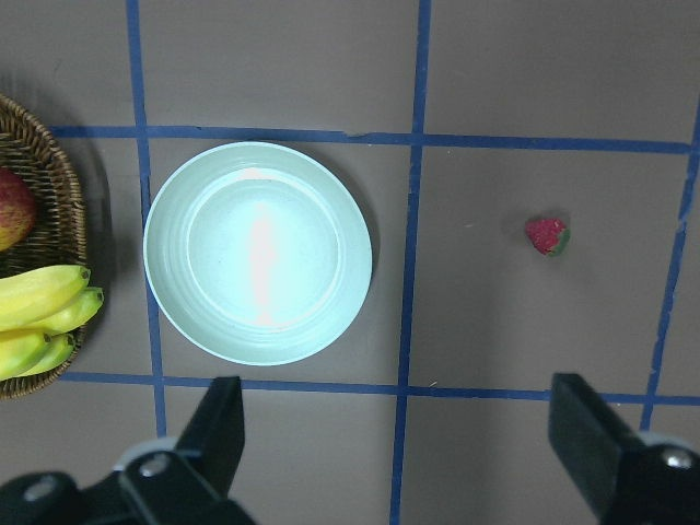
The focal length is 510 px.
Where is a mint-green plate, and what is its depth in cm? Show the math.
Location: (258, 251)
Opposite edges: (144, 253), (371, 253)
Apparent span = 371 - 144 = 227 px
Physical span ≈ 19.7 cm
Depth = focal length · physical span / apparent span = 510 · 19.7 / 227 = 44.3 cm
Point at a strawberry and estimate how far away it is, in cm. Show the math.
Location: (548, 234)
Opposite edges: (547, 219), (547, 255)
Apparent span = 255 - 219 = 36 px
Physical span ≈ 3.1 cm
Depth = focal length · physical span / apparent span = 510 · 3.1 / 36 = 43.9 cm
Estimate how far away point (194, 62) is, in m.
0.429
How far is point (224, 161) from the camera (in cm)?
43.0
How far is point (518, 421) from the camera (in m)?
0.500
